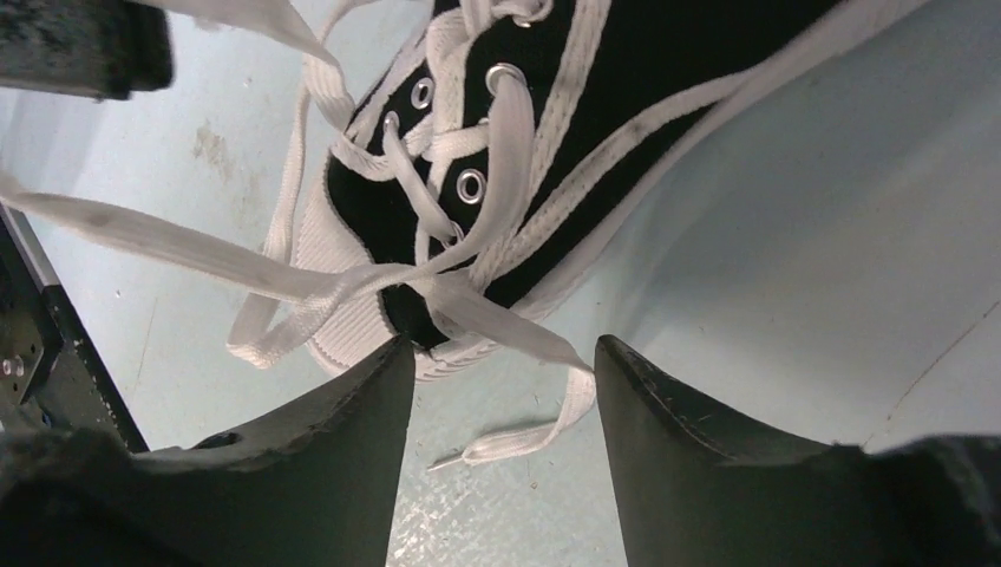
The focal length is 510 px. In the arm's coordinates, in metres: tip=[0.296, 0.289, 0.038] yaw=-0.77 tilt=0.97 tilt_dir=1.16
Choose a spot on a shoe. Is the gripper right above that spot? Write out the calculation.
Shoe: at (578, 89)
Where the gripper would land: (502, 345)
Offset right in the image ≈ 0.038 m
Offset up in the image ≈ 0.057 m
Image right, in the arm's axes = (cos(yaw), sin(yaw)) = (cos(-0.77), sin(-0.77)) = (0.718, -0.696)
Image up, in the arm's axes = (-sin(yaw), cos(yaw)) = (0.696, 0.718)
Move = offset right × image right + offset up × image up = 0.038 × (0.718, -0.696) + 0.057 × (0.696, 0.718) = (0.067, 0.014) m
New position = tip + move = (0.296, 0.289) + (0.067, 0.014) = (0.363, 0.303) m
Length of the move = √(0.067² + 0.014²) = 0.068 m
Lined up (within 0.02 m)? 0.068 ≥ 0.02, so no
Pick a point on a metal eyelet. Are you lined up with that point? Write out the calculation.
Metal eyelet: at (470, 183)
Where the gripper would land: (502, 345)
Offset right in the image ≈ 0.006 m, after correcting for the viewing angle (in raw pixels, the point is left of the landing spot)
Offset up in the image ≈ 0.043 m
Image right, in the arm's axes = (cos(yaw), sin(yaw)) = (cos(-0.77), sin(-0.77)) = (0.718, -0.696)
Image up, in the arm's axes = (-sin(yaw), cos(yaw)) = (0.696, 0.718)
Move = offset right × image right + offset up × image up = 0.006 × (0.718, -0.696) + 0.043 × (0.696, 0.718) = (0.034, 0.027) m
New position = tip + move = (0.296, 0.289) + (0.034, 0.027) = (0.330, 0.316) m
Length of the move = √(0.034² + 0.027²) = 0.043 m
Lined up (within 0.02 m)? 0.043 ≥ 0.02, so no
